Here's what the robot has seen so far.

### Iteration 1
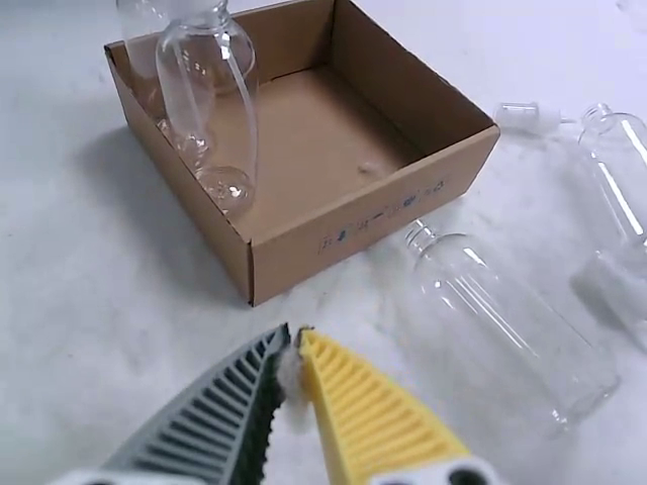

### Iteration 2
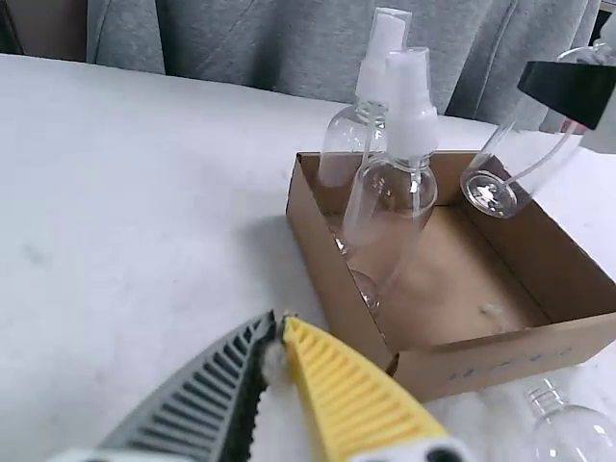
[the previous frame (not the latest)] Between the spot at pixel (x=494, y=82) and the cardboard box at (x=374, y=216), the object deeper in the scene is the spot at pixel (x=494, y=82).
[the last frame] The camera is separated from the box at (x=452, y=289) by 29.8 centimeters.

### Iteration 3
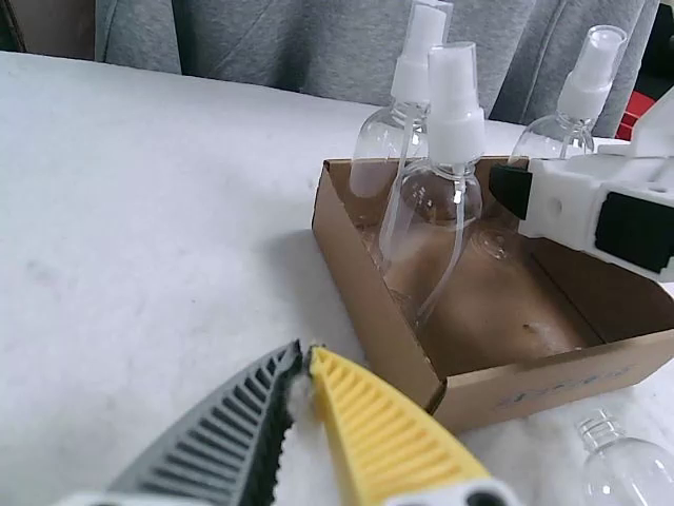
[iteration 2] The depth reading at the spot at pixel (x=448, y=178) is 34.4 centimeters.
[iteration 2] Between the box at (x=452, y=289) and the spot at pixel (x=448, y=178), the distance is 9.4 centimeters.
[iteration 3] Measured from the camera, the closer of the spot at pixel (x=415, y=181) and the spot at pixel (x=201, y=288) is the spot at pixel (x=415, y=181).
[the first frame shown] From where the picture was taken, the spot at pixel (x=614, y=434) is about 21.3 centimeters away.
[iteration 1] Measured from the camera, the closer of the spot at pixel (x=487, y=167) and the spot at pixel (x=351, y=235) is the spot at pixel (x=351, y=235).
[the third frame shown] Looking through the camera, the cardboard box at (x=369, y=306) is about 24.1 centimeters away.
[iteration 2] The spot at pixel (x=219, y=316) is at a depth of 24.7 centimeters.
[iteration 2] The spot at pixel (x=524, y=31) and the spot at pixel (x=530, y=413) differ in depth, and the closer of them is the spot at pixel (x=530, y=413).
